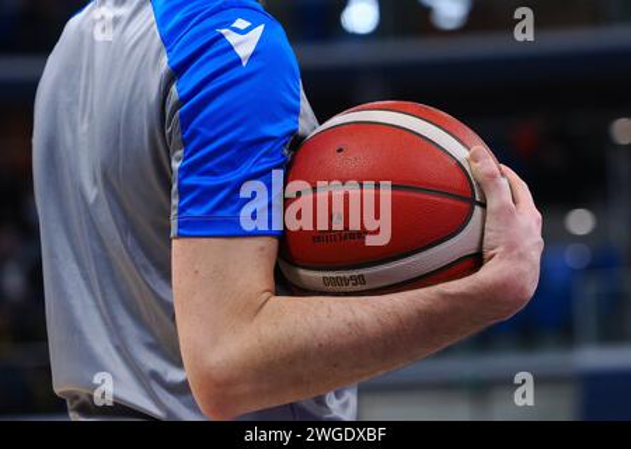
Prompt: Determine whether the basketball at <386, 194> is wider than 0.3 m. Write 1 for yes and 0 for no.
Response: 0

